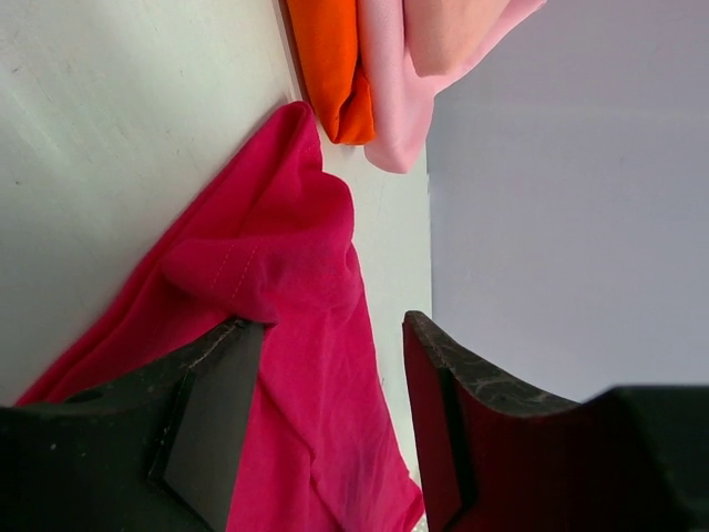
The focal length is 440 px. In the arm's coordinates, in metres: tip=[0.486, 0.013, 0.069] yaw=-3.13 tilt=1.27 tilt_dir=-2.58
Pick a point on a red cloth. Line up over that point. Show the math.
Red cloth: pixel (259, 249)
Where the gripper would land: (223, 300)
Offset right in the picture ≈ 0.000 m
Offset up in the picture ≈ 0.022 m
Picture right, in the arm's axes = (cos(yaw), sin(yaw)) = (cos(-3.13), sin(-3.13)) = (-1.000, -0.012)
Picture up, in the arm's axes = (-sin(yaw), cos(yaw)) = (0.012, -1.000)
Move = offset right × picture right + offset up × picture up = 0.000 × (-1.000, -0.012) + 0.022 × (0.012, -1.000) = (0.000, -0.022) m
Target = tip + move = (0.486, 0.013) + (0.000, -0.022) = (0.486, -0.009) m
Length of the move = √(0.000² + (-0.022)²) = 0.022 m
Lined up before the move (within 0.02 m)? 0.022 ≥ 0.02, so no
